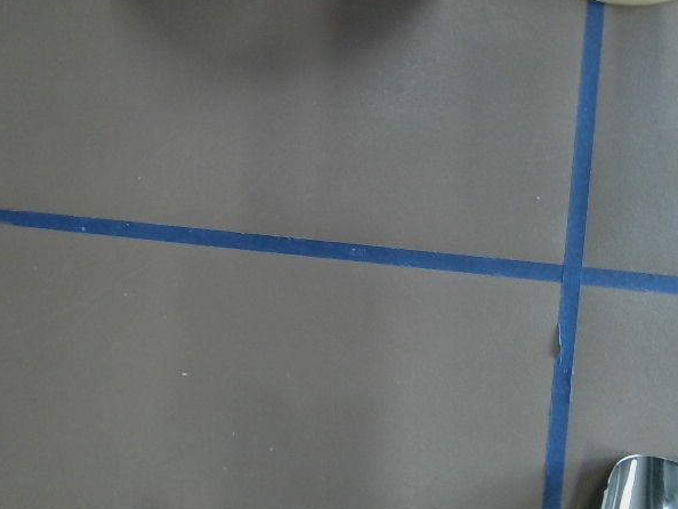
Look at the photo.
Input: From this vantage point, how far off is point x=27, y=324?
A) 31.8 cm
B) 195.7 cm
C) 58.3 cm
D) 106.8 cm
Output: A
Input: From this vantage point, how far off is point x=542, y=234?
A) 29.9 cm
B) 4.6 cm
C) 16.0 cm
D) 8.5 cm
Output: A
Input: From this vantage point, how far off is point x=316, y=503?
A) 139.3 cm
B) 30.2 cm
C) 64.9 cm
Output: B
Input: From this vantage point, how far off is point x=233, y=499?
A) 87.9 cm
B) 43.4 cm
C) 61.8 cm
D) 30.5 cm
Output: D
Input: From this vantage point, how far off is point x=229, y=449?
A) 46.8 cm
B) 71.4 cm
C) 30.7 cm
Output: C
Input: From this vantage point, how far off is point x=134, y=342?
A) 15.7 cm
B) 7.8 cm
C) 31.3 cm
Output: C
